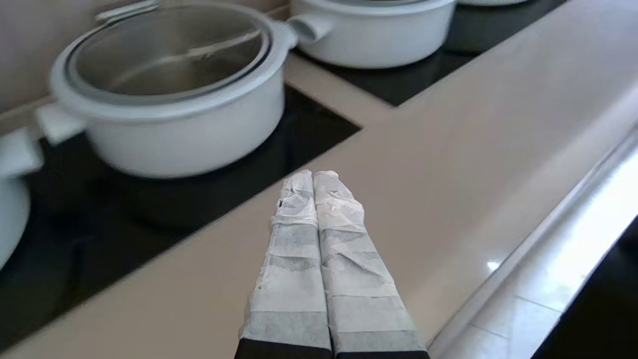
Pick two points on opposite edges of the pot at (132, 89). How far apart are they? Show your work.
Real size ≈ 31.3 cm
Opposite edges: (50, 89), (284, 89)
Apparent size = 284 − 50 = 234 px
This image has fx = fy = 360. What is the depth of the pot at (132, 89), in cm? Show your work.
Depth = focal length × real size / apparent size = 360 × 31.3 / 234 = 48.2 cm
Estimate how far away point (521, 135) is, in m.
0.539
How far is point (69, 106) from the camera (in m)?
0.454
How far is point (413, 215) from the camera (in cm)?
45.9
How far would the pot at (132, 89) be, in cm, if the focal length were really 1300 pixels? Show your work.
Depth = focal length × real size / apparent size = 1300 × 31.3 / 234 = 173.9 cm
